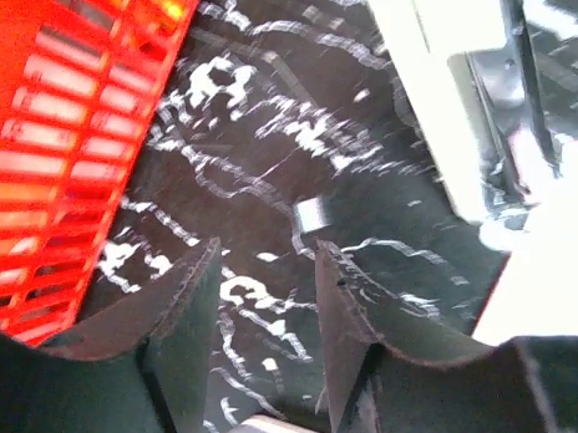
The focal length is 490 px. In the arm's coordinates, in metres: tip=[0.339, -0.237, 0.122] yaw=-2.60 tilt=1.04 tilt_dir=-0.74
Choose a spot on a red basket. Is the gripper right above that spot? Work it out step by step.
Red basket: pixel (34, 8)
Where the gripper would land: (362, 250)
Gap right in the picture ≈ -0.106 m
Gap up in the picture ≈ 0.099 m
Picture right, in the arm's axes = (cos(yaw), sin(yaw)) = (cos(-2.60), sin(-2.60)) = (-0.857, -0.516)
Picture up, in the arm's axes = (-sin(yaw), cos(yaw)) = (0.516, -0.857)
Move = gap right × picture right + gap up × picture up = -0.106 × (-0.857, -0.516) + 0.099 × (0.516, -0.857) = (0.142, -0.030) m
New position = tip + move = (0.339, -0.237) + (0.142, -0.030) = (0.481, -0.267) m
Distance to move = √(0.142² + (-0.030)²) = 0.145 m
Lined up (within 0.02 m)? 0.145 ≥ 0.02, so no
